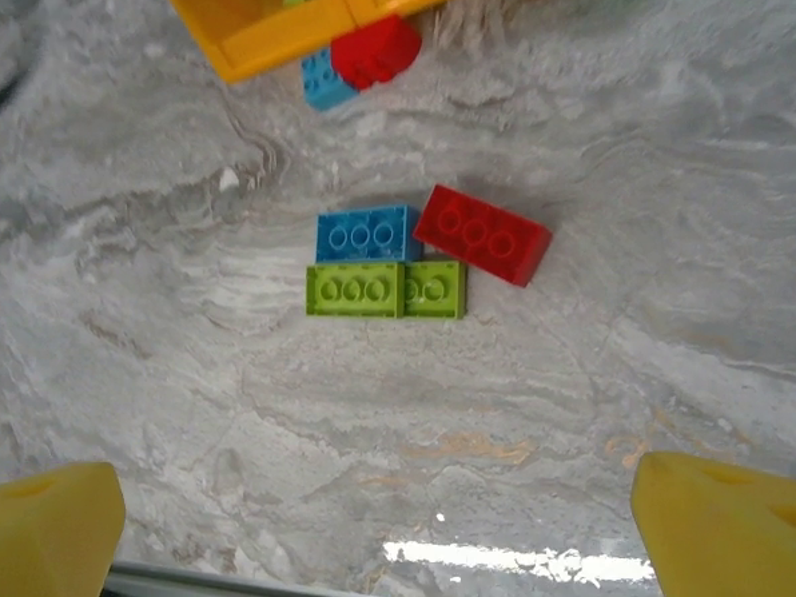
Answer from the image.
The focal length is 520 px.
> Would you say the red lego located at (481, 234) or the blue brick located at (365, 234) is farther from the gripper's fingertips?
The blue brick.
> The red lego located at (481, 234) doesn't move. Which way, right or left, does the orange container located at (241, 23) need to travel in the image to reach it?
Right.
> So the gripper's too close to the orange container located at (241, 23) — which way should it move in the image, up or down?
Down.
